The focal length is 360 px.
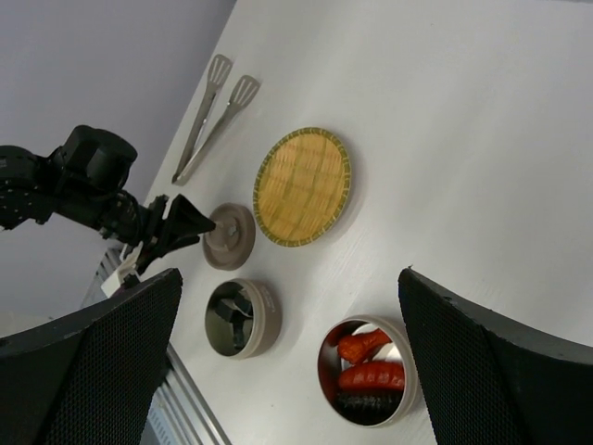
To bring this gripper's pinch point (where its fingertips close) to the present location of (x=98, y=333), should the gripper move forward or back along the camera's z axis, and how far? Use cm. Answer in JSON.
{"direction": "back", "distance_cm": 6.3}

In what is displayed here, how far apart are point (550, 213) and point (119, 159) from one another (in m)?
0.470

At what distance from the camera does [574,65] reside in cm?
35.9

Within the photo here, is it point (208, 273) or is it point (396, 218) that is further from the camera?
point (208, 273)

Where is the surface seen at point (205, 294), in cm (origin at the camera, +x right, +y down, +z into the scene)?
(-16.4, 12.3, 65.2)

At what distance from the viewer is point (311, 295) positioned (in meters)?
0.507

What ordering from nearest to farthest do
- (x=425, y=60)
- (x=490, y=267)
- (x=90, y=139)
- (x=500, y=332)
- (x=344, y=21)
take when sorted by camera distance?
(x=500, y=332) → (x=490, y=267) → (x=90, y=139) → (x=425, y=60) → (x=344, y=21)

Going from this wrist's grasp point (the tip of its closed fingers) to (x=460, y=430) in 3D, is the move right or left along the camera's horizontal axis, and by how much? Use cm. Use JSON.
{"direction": "right", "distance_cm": 4.7}

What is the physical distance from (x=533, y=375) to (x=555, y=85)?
1.340 ft

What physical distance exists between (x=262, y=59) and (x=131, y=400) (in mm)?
670

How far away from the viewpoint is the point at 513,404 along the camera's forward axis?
0.072 m

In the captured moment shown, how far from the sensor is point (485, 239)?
1.249ft

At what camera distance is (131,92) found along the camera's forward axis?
782 millimetres

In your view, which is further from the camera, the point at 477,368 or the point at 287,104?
the point at 287,104

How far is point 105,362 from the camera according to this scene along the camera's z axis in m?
0.089

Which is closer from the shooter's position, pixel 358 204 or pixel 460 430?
pixel 460 430

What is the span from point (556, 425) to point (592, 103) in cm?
39.8

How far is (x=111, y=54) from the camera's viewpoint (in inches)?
28.52

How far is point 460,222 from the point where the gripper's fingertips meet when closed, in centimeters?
31.3

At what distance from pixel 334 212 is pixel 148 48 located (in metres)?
0.582

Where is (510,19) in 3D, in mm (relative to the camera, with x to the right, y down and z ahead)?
(242, -232, 405)

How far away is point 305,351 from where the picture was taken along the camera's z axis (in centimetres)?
49.6

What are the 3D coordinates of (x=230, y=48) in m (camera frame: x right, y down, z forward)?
(-0.136, -0.365, 0.744)

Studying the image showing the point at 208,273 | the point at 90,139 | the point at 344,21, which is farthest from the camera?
the point at 208,273

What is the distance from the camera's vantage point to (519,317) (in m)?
0.349

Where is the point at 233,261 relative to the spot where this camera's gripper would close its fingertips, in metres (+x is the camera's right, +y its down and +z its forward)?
(-0.101, 0.040, 0.451)

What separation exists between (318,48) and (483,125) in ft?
1.007
